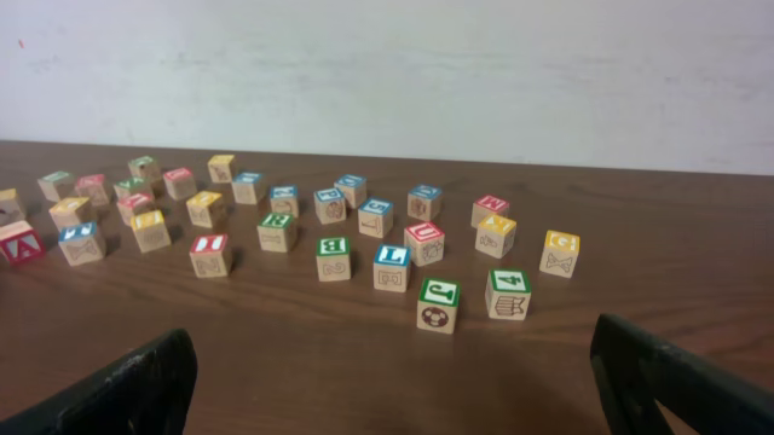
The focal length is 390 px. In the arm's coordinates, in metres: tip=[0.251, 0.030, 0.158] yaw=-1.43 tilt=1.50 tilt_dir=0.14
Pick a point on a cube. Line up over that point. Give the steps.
Cube: pixel (439, 294)
Spot straight below the gripper: below the image
Offset right in the image ≈ 0.041 m
Offset up in the image ≈ 0.178 m
Image right, in the arm's axes = (cos(yaw), sin(yaw)) = (cos(-1.43), sin(-1.43)) = (0.140, -0.990)
Image up, in the arm's axes = (-sin(yaw), cos(yaw)) = (0.990, 0.140)
Move = offset right × image right + offset up × image up = 0.041 × (0.140, -0.990) + 0.178 × (0.990, 0.140) = (0.182, -0.016) m
Target = tip + move = (0.251, 0.030) + (0.182, -0.016) = (0.433, 0.014) m
Distance to move = √(0.182² + (-0.016)²) = 0.183 m
Already lined up (within 0.02 m)? 0.183 ≥ 0.02, so no
